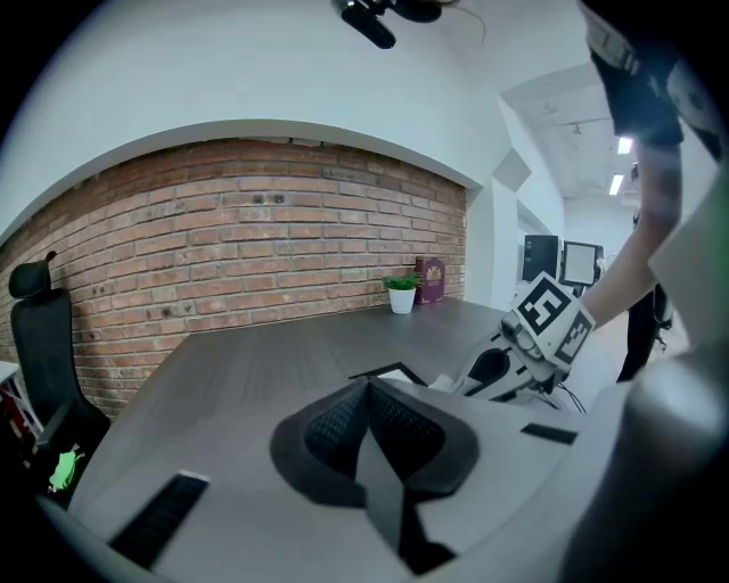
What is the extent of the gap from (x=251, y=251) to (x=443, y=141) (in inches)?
37.86

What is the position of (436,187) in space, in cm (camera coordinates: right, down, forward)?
(40.1, -57.2, 82.0)

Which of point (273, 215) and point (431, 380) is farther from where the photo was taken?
point (273, 215)

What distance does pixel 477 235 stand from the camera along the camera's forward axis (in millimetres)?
906

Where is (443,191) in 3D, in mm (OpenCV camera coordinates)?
(452, -564, 844)

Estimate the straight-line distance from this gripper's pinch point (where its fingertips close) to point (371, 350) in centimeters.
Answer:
31.5

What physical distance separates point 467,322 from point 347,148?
826 mm

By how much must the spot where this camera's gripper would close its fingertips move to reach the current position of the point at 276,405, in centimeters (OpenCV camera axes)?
(-15.0, 13.3, 12.0)

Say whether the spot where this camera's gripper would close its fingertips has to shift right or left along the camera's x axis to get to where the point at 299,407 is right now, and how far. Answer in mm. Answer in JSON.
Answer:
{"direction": "left", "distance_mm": 111}

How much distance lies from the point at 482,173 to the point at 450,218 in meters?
0.350

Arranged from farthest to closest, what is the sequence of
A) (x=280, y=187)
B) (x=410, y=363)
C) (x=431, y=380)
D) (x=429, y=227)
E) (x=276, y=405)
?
(x=429, y=227)
(x=280, y=187)
(x=410, y=363)
(x=431, y=380)
(x=276, y=405)

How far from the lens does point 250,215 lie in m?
0.500

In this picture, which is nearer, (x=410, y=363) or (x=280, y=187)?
(x=410, y=363)

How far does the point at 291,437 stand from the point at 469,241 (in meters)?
1.200

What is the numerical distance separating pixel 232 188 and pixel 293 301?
463mm

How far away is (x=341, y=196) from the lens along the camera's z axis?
24.56 inches

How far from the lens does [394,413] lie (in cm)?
7.8

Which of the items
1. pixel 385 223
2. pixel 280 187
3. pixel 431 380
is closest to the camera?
pixel 431 380

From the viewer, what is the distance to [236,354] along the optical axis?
0.368 meters

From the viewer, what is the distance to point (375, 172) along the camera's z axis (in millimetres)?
662

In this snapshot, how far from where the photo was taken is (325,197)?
0.599 m

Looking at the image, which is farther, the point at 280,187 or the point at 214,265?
the point at 280,187

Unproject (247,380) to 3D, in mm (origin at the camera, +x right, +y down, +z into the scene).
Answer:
(-231, 179, 281)

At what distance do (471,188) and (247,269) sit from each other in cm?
123.5

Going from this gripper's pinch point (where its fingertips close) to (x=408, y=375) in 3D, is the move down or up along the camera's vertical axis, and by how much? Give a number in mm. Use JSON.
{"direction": "down", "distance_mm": 105}

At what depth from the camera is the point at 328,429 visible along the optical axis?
0.069m

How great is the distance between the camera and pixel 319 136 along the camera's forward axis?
47.5 cm
